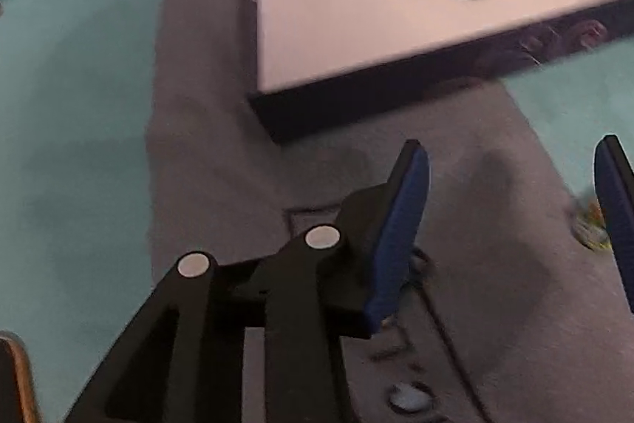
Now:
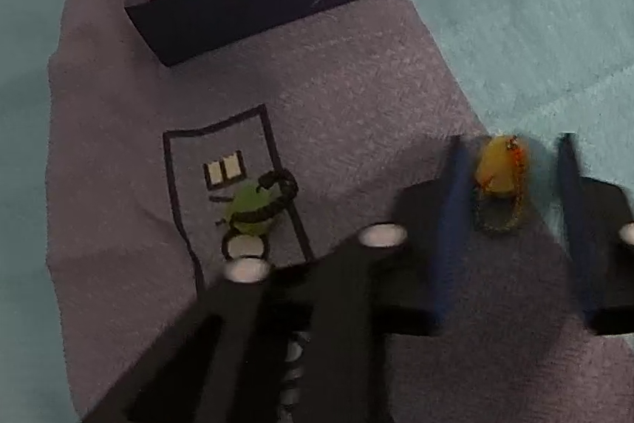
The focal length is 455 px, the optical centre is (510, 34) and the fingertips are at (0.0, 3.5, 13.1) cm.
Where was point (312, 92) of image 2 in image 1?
[427, 177]
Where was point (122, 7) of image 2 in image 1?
[239, 92]
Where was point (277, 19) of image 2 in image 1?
[386, 106]
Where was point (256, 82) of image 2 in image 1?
[371, 165]
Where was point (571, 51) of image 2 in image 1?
out of view
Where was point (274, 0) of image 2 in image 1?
[385, 92]
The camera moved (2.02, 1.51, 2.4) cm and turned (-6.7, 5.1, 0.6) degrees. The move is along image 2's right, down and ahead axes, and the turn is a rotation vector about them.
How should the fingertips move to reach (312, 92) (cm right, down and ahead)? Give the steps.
Same point in image 1: (427, 177)
Lens distortion: too large to triangulate
Estimated depth ≈ 13.8 cm
Right of the camera ≈ -6.5 cm
Down from the camera ≈ 1.9 cm
Offset = (right, down, depth) - fingertips = (-6.5, 1.9, 13.8) - (0.0, 3.5, 13.1) = (-6.5, -1.6, 0.7) cm
Between the fingers? no
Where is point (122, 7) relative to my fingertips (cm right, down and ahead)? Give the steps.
Same point in image 1: (239, 92)
Lens distortion: too large to triangulate
Estimated depth ≈ 14.7 cm
Right of the camera ≈ -17.2 cm
Down from the camera ≈ -1.2 cm
Offset = (right, down, depth) - fingertips = (-17.2, -1.2, 14.7) - (0.0, 3.5, 13.1) = (-17.2, -4.7, 1.6) cm
Between the fingers? no
